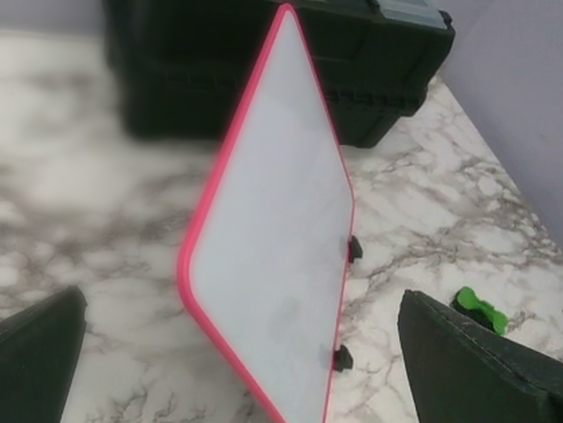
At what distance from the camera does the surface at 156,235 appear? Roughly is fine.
0.57 m.
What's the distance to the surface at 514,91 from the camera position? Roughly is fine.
0.95 m.
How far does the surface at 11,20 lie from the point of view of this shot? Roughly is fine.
0.66 m.
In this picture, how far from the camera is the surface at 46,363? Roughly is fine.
0.12 m.
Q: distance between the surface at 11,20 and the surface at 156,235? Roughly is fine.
0.35 m.
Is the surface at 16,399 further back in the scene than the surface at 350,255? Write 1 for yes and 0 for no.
0
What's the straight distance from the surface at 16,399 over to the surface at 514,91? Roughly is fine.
1.00 m.
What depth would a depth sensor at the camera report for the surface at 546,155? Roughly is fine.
0.91 m.
